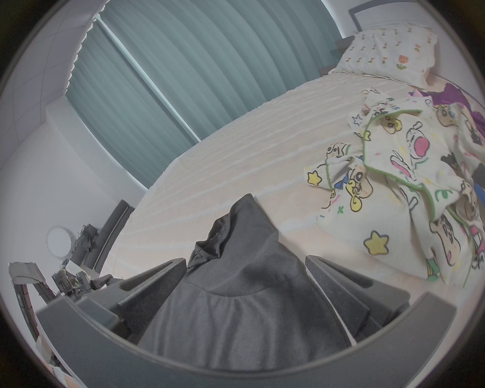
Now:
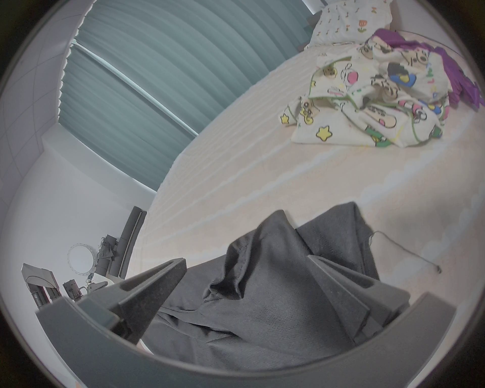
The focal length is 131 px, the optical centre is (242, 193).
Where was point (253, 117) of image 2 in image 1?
[264, 146]
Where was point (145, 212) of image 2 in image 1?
[131, 208]
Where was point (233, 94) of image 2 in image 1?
[244, 107]
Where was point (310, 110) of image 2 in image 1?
[360, 185]
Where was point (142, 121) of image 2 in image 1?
[146, 114]
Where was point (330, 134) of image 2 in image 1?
[385, 251]
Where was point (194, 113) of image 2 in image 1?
[200, 118]
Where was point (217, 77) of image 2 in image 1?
[231, 86]
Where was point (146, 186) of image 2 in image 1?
[138, 181]
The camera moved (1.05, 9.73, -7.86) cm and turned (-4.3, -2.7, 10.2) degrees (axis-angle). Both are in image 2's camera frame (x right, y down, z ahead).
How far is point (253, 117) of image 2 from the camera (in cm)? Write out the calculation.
In image 1: (264, 146)
Lens distortion: too large to triangulate
Estimated depth ≈ 40.7 cm
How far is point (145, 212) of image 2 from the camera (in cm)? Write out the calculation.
In image 1: (131, 208)
Lens distortion: too large to triangulate
Estimated depth ≈ 195.0 cm
